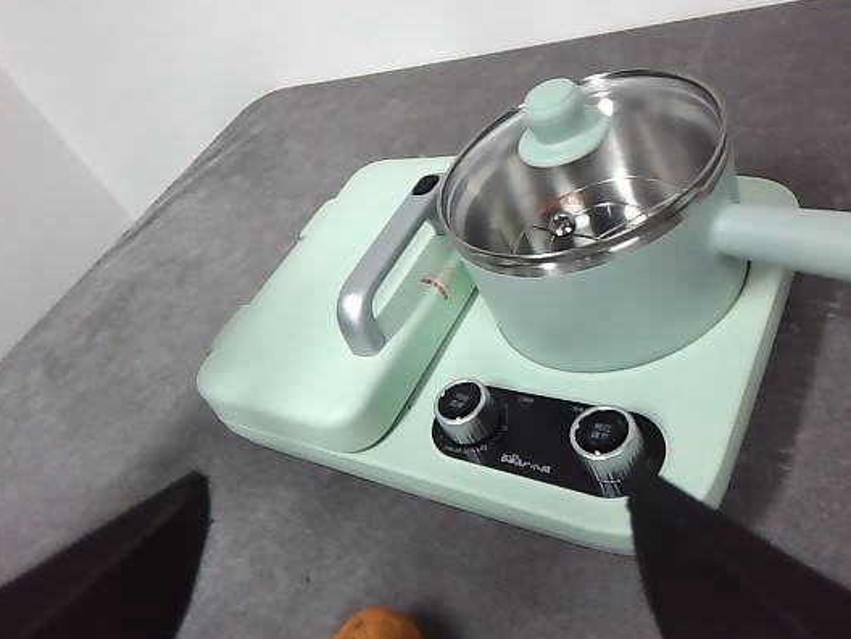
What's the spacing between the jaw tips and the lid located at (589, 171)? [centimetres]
30.6
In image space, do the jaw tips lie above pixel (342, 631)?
yes
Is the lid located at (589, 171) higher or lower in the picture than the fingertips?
higher
